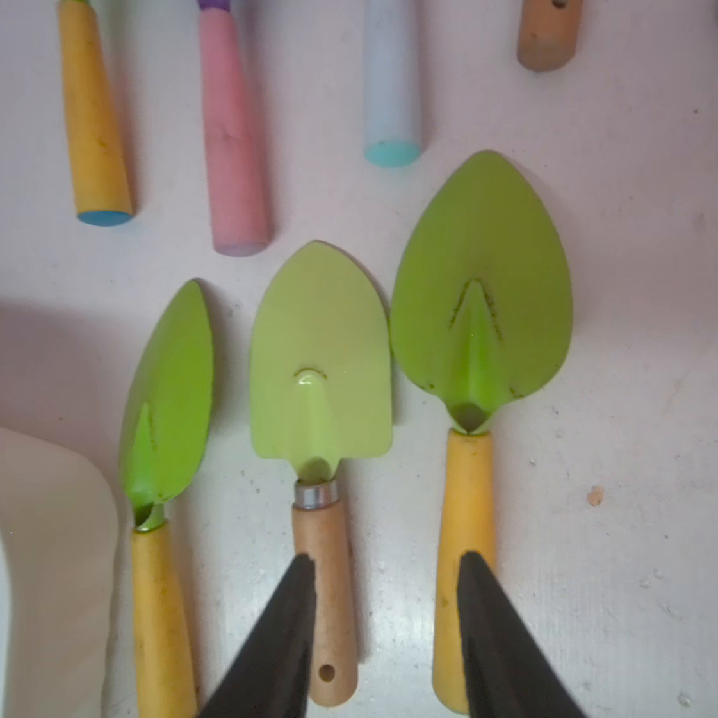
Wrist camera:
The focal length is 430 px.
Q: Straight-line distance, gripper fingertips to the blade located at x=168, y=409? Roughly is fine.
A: 6 in
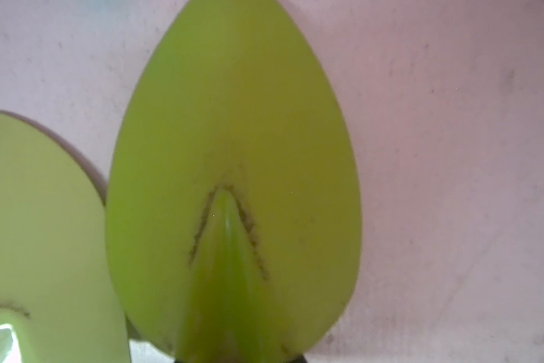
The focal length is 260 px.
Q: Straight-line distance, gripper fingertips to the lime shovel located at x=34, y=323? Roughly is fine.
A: 3 in
